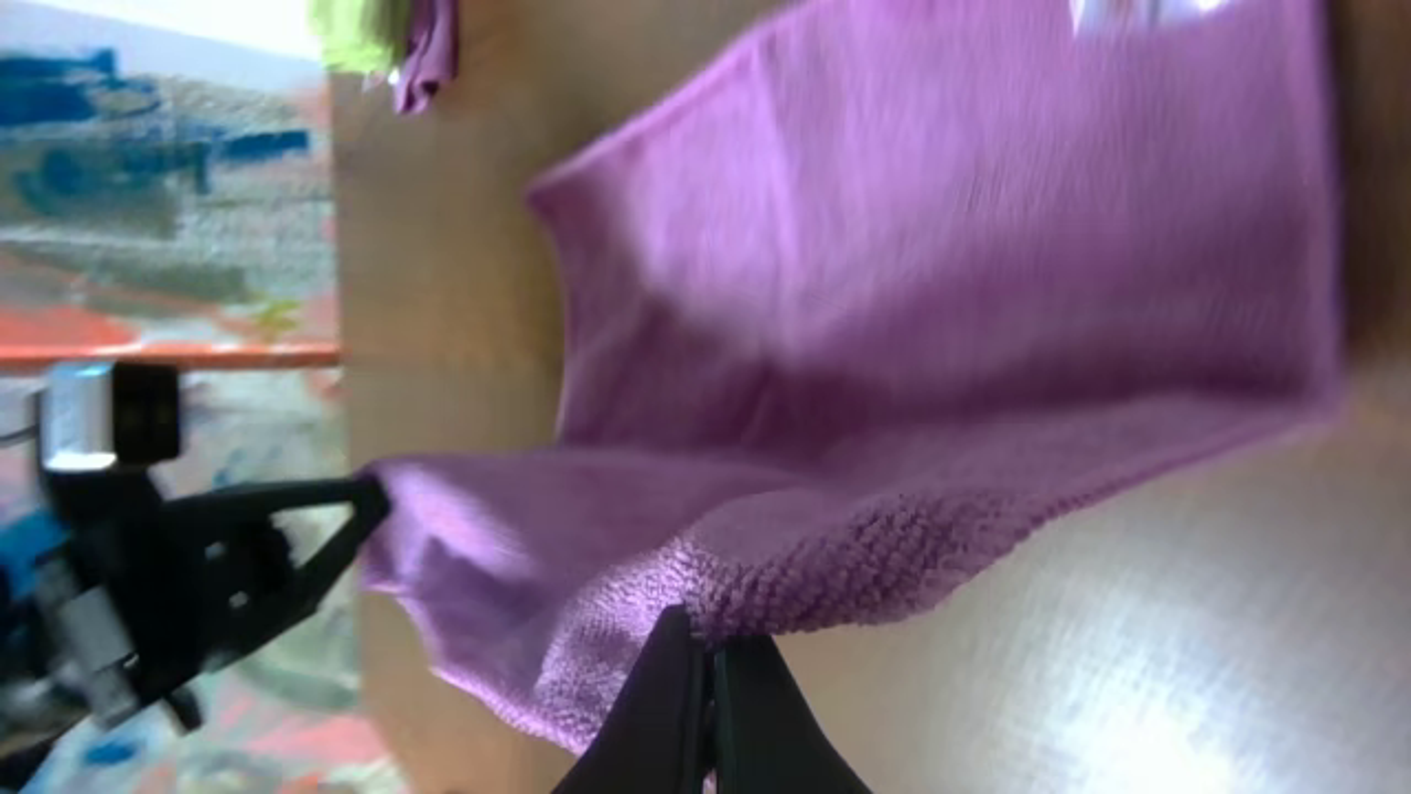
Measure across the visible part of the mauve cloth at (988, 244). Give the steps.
Physical span ≈ 31.9 cm
Endpoints: (369, 549), (1323, 80)
Apparent span = √((1323 - 369)² + (549 - 80)²) = 1063 px
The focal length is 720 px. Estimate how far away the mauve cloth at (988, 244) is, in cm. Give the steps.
Depth = focal length · physical span / apparent span = 720 · 31.9 / 1063 = 21.6 cm
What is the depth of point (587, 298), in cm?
34.9
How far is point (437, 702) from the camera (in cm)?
63.7
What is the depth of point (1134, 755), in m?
0.167
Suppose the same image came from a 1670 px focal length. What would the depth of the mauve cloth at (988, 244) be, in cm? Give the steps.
Depth = focal length · physical span / apparent span = 1670 · 31.9 / 1063 = 50.1 cm
